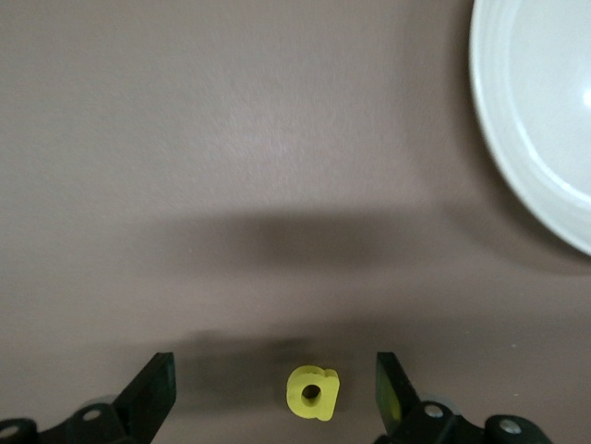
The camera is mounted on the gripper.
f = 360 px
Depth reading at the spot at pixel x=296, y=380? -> From the lens, the spot at pixel x=296, y=380 is about 180 millimeters away.
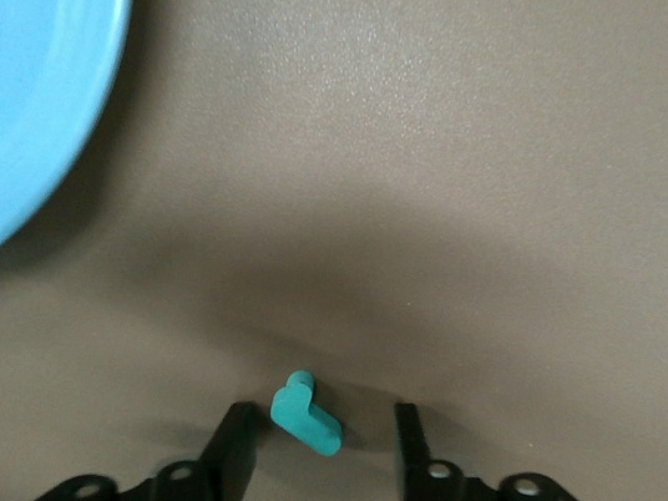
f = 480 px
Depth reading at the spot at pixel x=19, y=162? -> From the lens, the spot at pixel x=19, y=162 is about 124 millimeters away.
